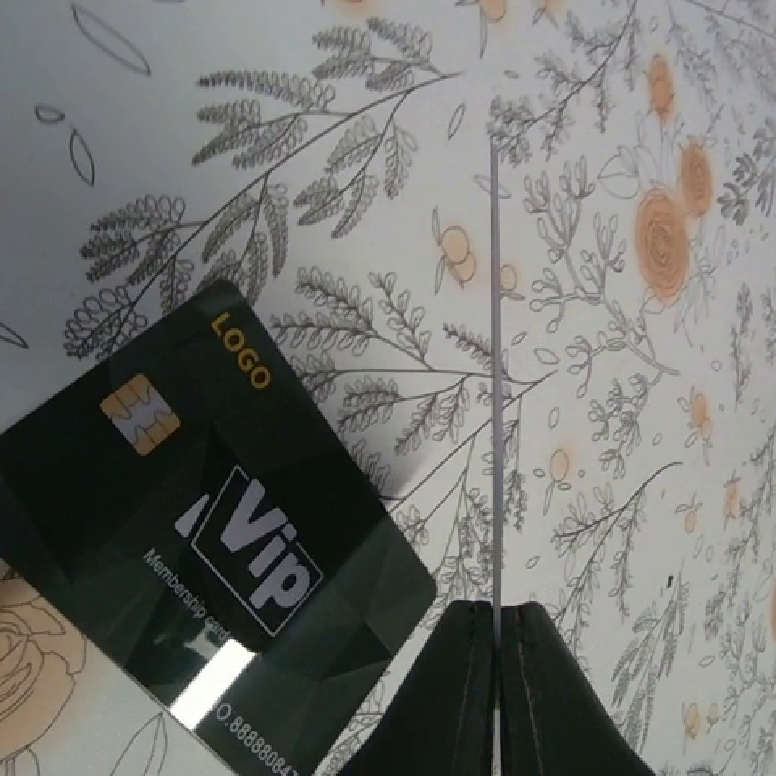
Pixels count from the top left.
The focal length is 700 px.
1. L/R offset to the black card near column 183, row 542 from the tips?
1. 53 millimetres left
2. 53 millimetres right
1
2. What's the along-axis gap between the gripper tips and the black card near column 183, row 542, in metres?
0.022 metres.
